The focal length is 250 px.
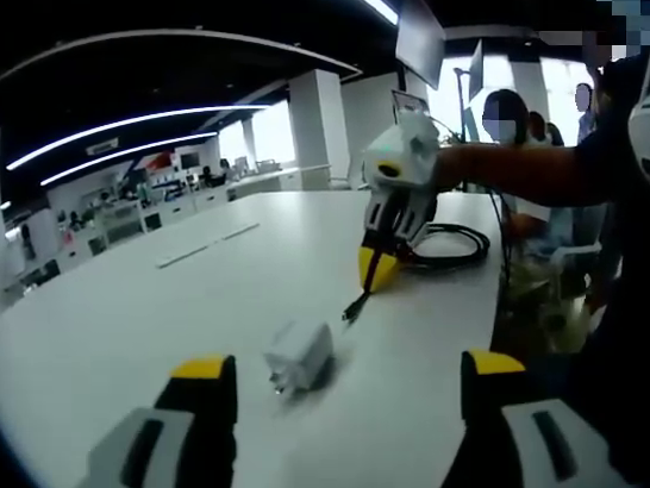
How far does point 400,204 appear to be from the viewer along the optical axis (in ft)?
0.96

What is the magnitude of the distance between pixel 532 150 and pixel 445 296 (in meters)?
0.26

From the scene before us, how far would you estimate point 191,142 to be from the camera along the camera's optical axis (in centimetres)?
617.6

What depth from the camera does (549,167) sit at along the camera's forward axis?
0.775 feet

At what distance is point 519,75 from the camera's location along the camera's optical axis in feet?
8.55

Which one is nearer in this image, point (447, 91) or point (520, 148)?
point (520, 148)

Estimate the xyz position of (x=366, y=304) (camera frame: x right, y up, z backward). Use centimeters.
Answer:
(4.4, -6.5, -26.5)

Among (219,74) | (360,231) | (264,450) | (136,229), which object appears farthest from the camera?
(219,74)

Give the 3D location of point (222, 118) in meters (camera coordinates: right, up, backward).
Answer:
(-2.929, 3.461, -5.976)

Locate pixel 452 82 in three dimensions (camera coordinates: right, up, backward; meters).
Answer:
(2.284, 2.971, -3.468)

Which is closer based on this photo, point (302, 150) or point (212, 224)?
point (212, 224)

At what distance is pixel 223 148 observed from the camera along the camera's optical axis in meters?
6.58

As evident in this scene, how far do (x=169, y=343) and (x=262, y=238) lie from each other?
1.121 ft

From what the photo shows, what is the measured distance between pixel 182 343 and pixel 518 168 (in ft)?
1.58

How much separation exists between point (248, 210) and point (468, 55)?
186.14 inches

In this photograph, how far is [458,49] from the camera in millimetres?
2919

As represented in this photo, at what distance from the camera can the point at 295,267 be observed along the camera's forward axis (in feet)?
1.25

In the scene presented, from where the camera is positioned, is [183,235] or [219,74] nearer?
[183,235]

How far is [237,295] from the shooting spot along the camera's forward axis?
324mm

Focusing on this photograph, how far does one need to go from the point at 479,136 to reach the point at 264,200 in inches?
53.54

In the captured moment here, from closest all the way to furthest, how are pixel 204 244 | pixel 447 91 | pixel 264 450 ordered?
1. pixel 264 450
2. pixel 204 244
3. pixel 447 91

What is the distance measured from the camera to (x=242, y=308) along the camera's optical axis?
0.29 metres

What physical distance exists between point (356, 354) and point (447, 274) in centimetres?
16.6
